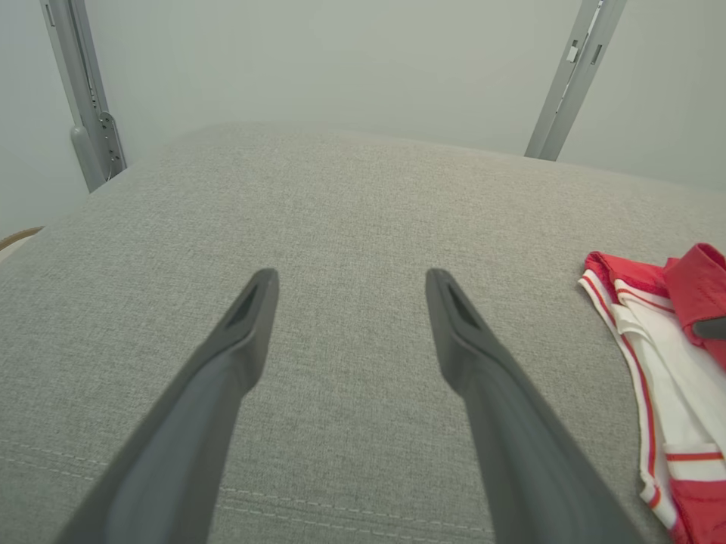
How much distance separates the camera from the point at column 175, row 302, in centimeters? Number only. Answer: 23.0
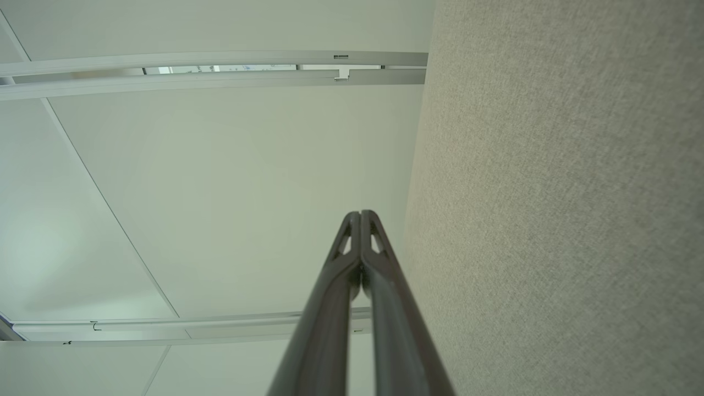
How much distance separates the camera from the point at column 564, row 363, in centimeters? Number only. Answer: 16.1
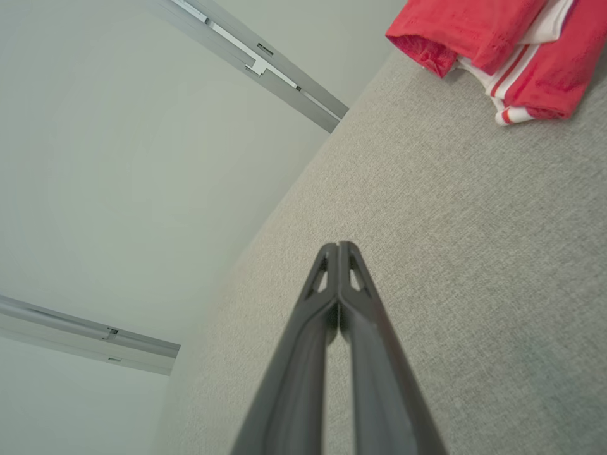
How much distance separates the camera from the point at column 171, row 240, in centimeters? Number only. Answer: 92.1
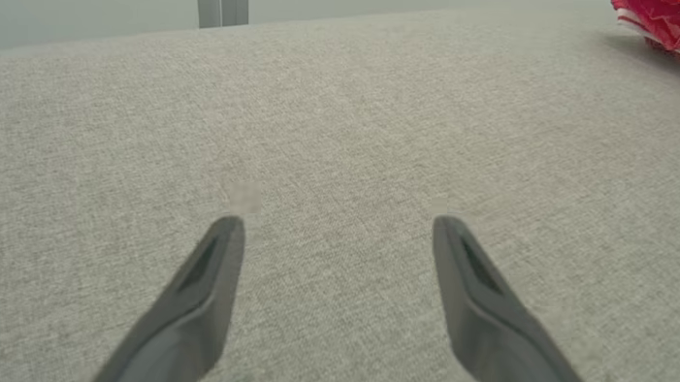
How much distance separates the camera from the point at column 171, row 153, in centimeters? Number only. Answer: 19.8
